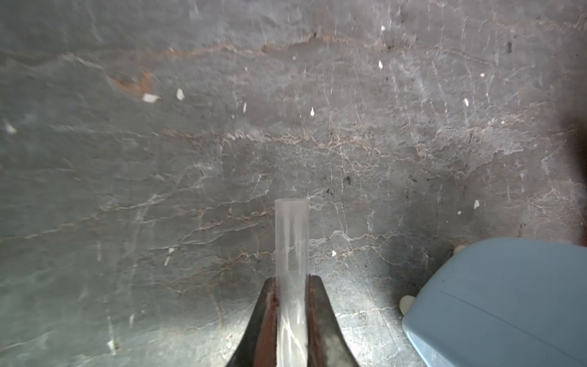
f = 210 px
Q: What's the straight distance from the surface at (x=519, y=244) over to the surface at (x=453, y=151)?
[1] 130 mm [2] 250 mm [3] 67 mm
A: 3
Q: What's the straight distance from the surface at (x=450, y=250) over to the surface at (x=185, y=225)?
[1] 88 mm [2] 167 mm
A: 2
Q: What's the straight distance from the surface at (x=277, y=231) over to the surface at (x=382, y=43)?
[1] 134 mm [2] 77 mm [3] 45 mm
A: 1
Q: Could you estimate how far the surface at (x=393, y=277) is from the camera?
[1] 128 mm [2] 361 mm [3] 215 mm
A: 1
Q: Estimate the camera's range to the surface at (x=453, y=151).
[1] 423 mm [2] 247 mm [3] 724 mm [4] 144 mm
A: 4
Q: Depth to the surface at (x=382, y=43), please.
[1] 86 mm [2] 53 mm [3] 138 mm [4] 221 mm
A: 3
